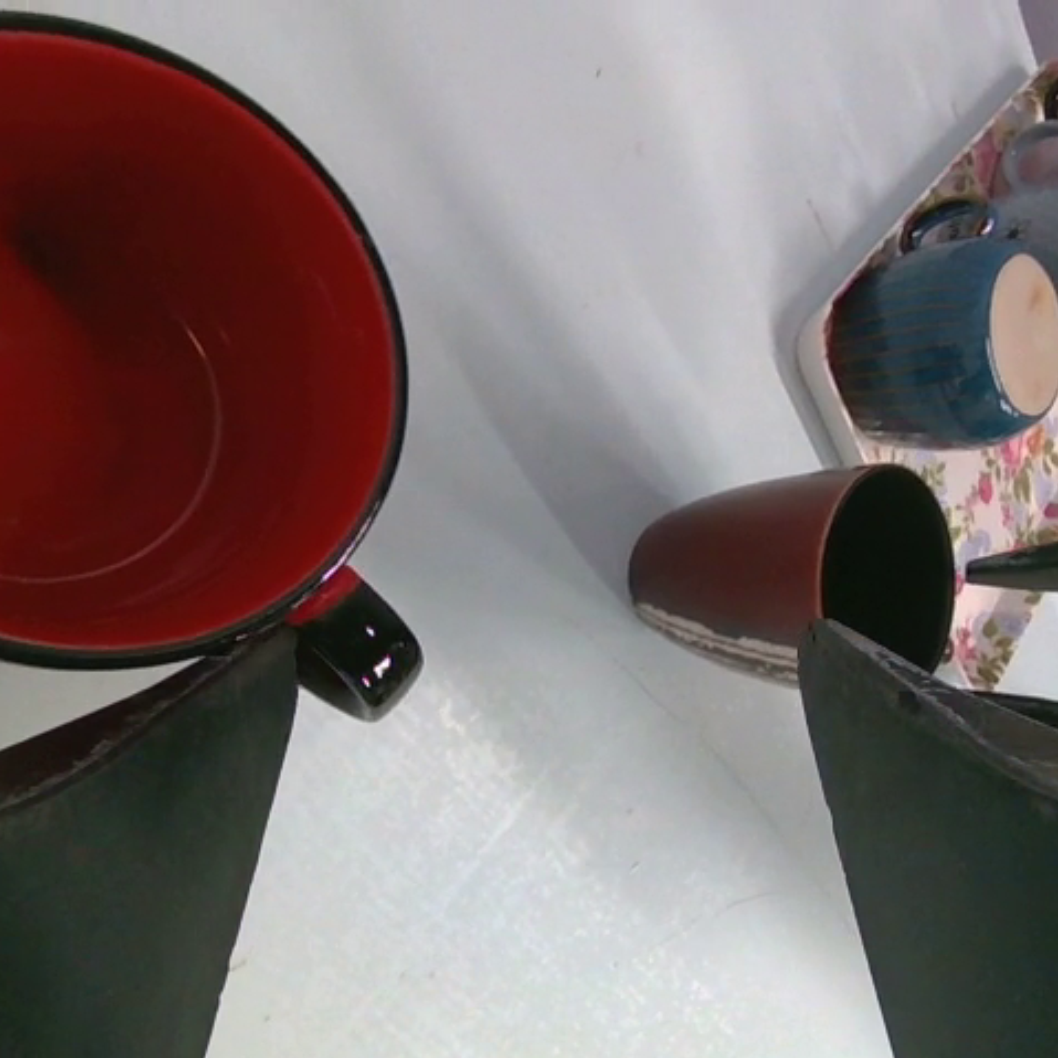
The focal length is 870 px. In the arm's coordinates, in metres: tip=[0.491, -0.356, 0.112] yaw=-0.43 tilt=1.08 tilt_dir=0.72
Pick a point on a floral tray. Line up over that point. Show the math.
Floral tray: at (1008, 495)
Spot straight below the gripper: (326, 622)
Error right in the picture ≈ 0.373 m
Error up in the picture ≈ 0.053 m
Picture right, in the arm's axes = (cos(yaw), sin(yaw)) = (cos(-0.43), sin(-0.43)) = (0.909, -0.417)
Picture up, in the arm's axes = (-sin(yaw), cos(yaw)) = (0.417, 0.909)
Move = error right · picture right + error up · picture up = 0.373 · (0.909, -0.417) + 0.053 · (0.417, 0.909) = (0.361, -0.107) m
New position = tip + move = (0.491, -0.356) + (0.361, -0.107) = (0.852, -0.463) m
Distance to move = √(0.361² + (-0.107)²) = 0.377 m
Already lined up (within 0.02 m)? 0.377 ≥ 0.02, so no
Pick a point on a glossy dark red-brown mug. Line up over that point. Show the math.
Glossy dark red-brown mug: at (124, 363)
Spot straight below the gripper: (326, 622)
Error right in the picture ≈ -0.055 m
Error up in the picture ≈ 0.054 m
Picture right, in the arm's axes = (cos(yaw), sin(yaw)) = (cos(-0.43), sin(-0.43)) = (0.909, -0.417)
Picture up, in the arm's axes = (-sin(yaw), cos(yaw)) = (0.417, 0.909)
Move = error right · picture right + error up · picture up = -0.055 · (0.909, -0.417) + 0.054 · (0.417, 0.909) = (-0.027, 0.072) m
New position = tip + move = (0.491, -0.356) + (-0.027, 0.072) = (0.464, -0.284) m
Distance to move = √((-0.027)² + 0.072²) = 0.077 m
Already lined up (within 0.02 m)? 0.077 ≥ 0.02, so no
